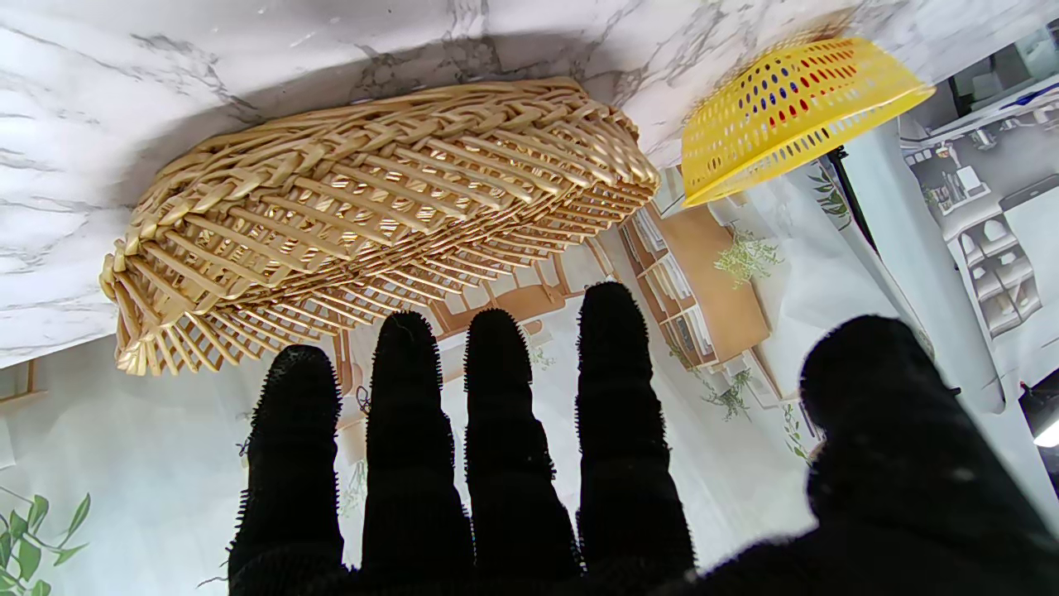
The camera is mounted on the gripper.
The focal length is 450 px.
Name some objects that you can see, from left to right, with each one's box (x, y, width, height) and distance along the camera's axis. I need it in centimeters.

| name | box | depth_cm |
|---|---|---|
| wicker basket | [100, 79, 559, 296] | 16.7 |
| wooden chair | [430, 239, 183, 100] | 83.9 |
| wooden bookshelf | [619, 203, 150, 165] | 100.0 |
| yellow plastic basket | [682, 38, 252, 168] | 30.8 |
| green potted plant | [702, 370, 48, 51] | 96.7 |
| green potted plant | [714, 227, 68, 61] | 105.0 |
| green potted plant | [783, 404, 26, 59] | 100.9 |
| green potted plant | [808, 163, 43, 68] | 114.0 |
| white shelf | [974, 272, 30, 30] | 179.3 |
| white shelf | [982, 293, 39, 44] | 174.5 |
| white shelf | [996, 257, 37, 31] | 190.9 |

